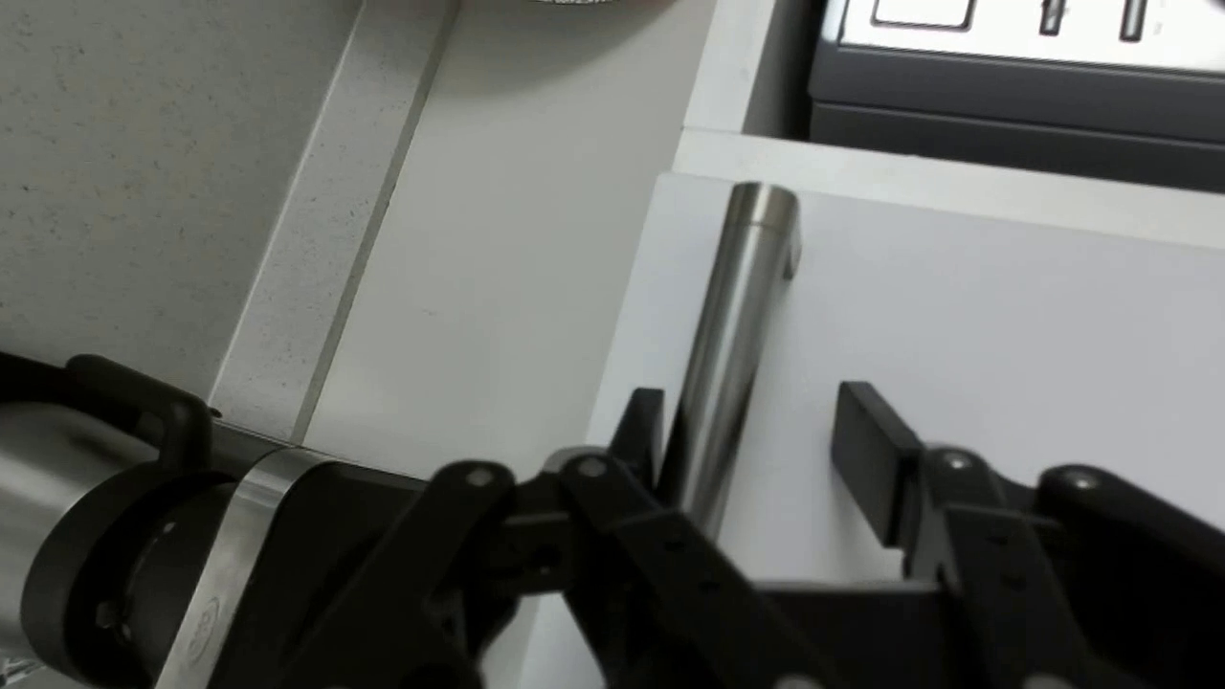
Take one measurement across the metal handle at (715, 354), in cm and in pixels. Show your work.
True size ≈ 1.7 cm
Edge pixels: (691, 348), (758, 365)
Size in the image = sqrt((758 - 691)^2 + (365 - 348)^2) = 69 px
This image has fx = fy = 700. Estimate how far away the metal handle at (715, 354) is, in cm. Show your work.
Depth = focal length * true size / size in the image = 700 * 1.7 / 69 = 17.2 cm
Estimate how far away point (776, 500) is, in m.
0.183
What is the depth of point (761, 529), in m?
0.182
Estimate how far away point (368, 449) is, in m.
0.697
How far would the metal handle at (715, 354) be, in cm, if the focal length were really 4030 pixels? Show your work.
Depth = focal length * true size / size in the image = 4030 * 1.7 / 69 = 99.3 cm
